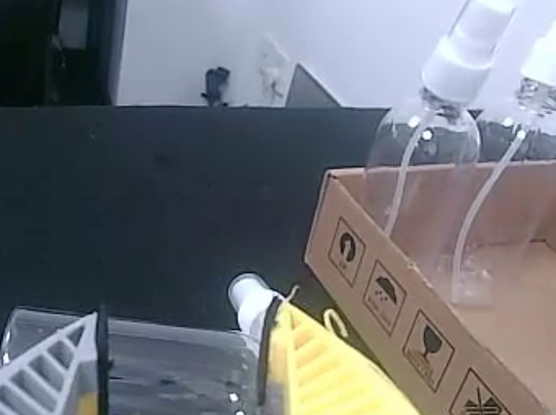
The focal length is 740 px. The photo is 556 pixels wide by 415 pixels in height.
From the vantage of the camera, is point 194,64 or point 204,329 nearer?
point 204,329

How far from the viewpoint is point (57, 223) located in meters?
0.351

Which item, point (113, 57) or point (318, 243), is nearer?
point (318, 243)

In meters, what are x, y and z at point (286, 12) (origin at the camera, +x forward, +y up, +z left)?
(1.483, 0.386, -0.015)

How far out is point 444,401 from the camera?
28.6 cm

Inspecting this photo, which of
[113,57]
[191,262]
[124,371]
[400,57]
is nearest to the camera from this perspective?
[124,371]

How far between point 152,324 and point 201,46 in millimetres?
1463

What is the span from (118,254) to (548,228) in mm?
238

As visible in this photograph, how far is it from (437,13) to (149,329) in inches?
35.08

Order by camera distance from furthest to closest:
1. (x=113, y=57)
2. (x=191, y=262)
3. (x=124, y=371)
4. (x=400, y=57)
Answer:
(x=113, y=57) → (x=400, y=57) → (x=191, y=262) → (x=124, y=371)

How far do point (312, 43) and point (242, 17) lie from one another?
331 millimetres

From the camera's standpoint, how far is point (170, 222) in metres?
0.372

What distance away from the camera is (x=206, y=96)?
1.767m

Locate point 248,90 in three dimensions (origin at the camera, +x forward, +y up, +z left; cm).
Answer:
(169.6, 26.8, 6.7)

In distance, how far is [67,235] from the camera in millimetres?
345

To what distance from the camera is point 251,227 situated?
385 millimetres

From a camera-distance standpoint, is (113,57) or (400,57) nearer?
(400,57)

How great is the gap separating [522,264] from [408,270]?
0.431 feet

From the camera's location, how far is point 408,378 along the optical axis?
0.997 feet

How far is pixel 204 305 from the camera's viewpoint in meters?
0.326

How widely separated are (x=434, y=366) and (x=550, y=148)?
112 mm

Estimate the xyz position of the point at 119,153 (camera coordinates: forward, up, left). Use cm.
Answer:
(41.8, 3.1, 9.0)

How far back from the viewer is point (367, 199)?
337 millimetres
